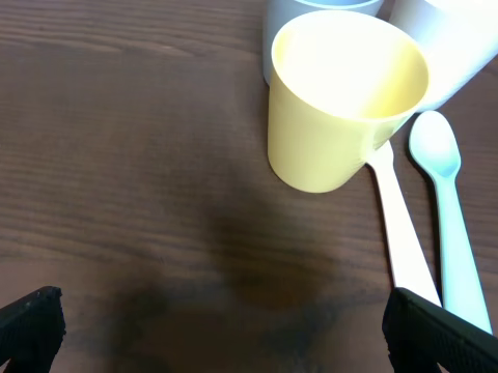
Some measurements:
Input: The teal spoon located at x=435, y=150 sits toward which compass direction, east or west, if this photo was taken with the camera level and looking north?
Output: east
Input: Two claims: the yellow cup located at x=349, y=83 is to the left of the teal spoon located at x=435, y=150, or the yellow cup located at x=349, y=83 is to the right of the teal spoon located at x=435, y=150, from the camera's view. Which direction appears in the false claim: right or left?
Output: right
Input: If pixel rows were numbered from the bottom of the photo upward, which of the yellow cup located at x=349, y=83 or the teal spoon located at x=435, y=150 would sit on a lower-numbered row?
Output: the teal spoon
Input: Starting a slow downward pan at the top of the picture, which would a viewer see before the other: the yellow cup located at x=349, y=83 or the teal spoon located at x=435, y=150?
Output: the yellow cup
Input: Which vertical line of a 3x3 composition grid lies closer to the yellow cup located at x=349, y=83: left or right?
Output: right
